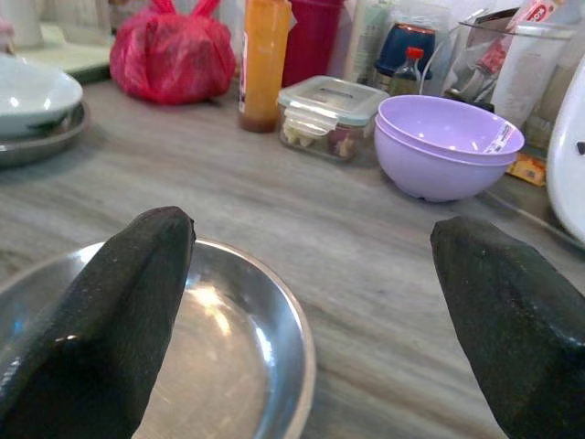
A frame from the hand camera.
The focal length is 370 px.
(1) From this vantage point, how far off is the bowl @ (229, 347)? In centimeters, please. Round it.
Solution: It's about 20 cm away.
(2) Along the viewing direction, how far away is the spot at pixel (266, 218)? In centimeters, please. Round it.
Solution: Approximately 32 cm.
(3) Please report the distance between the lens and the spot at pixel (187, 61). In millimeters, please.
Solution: It's 488 mm away.
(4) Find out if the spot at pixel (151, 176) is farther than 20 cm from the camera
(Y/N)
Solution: Y
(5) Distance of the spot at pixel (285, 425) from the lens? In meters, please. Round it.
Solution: 0.15 m, roughly.
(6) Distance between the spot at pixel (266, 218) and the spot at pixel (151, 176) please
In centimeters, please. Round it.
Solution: About 12 cm, straight-line.
